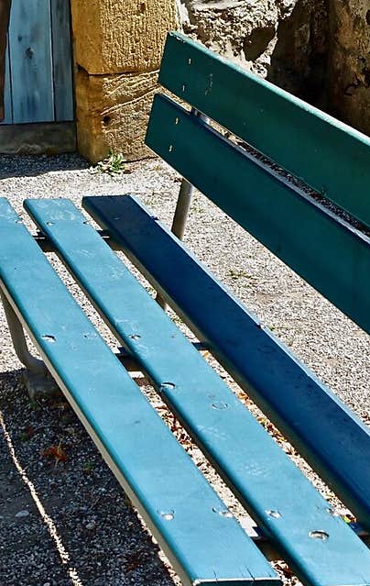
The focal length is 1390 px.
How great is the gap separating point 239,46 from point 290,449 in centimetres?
271

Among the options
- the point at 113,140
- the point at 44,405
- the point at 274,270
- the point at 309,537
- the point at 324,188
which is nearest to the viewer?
the point at 309,537

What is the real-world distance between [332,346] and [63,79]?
2169 millimetres

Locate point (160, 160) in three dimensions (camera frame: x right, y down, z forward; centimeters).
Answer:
(-10, -53, 561)

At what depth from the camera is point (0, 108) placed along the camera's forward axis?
5.61 m

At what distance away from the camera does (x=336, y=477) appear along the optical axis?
236 centimetres

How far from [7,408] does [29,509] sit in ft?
1.73

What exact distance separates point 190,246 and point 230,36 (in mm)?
1284

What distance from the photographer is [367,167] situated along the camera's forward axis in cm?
272

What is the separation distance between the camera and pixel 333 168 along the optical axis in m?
2.87

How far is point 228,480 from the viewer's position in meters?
2.35

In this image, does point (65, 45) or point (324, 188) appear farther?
point (65, 45)

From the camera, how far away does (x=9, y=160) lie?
222 inches

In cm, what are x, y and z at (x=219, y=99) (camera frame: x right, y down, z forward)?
(9, -49, 349)

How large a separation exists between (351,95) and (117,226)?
2421 mm

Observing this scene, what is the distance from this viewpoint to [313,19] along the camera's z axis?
5840mm

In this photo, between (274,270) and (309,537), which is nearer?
(309,537)

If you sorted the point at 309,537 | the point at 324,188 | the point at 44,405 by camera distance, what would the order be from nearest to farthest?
the point at 309,537
the point at 324,188
the point at 44,405

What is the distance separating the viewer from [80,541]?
9.69 ft

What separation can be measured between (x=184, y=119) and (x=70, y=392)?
119 cm

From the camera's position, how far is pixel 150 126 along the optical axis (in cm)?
388

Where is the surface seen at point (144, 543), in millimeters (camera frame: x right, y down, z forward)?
(-85, 519, 2947)

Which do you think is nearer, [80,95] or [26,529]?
[26,529]
